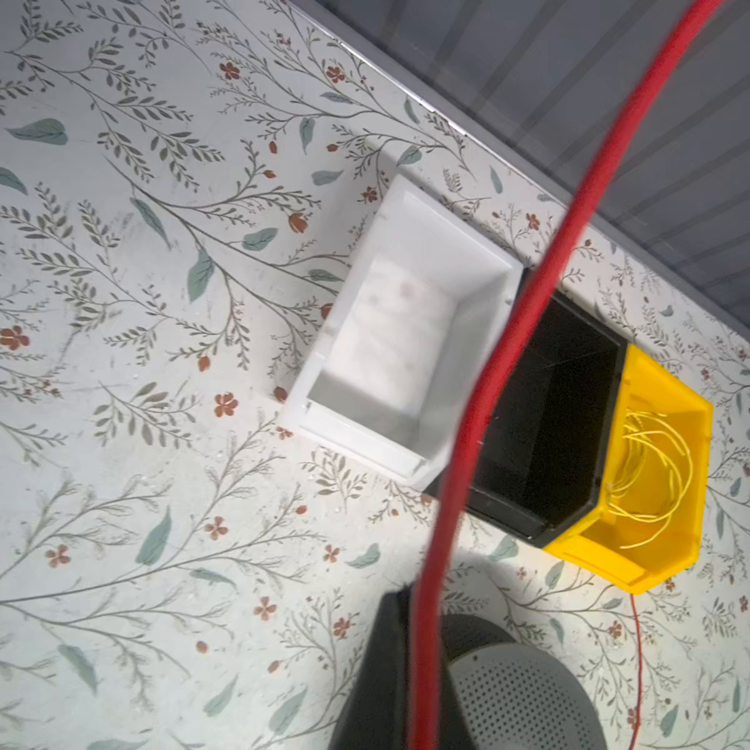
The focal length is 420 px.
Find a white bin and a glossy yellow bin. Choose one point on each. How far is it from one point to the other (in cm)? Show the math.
White bin: at (422, 305), depth ≈ 37.9 cm
Glossy yellow bin: at (589, 542), depth ≈ 36.1 cm
Gap in the image plane ≈ 23.9 cm
Depth gap = 37.9 − 36.1 = 1.8 cm
Straight-line distance = √(gap in the image plane² + depth gap²) = √(23.9² + 1.8²) = 24.0 cm
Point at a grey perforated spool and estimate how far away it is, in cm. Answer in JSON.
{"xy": [527, 707], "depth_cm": 28.7}
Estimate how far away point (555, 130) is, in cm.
45.6
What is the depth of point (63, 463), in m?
0.26
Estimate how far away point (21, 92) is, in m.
0.28
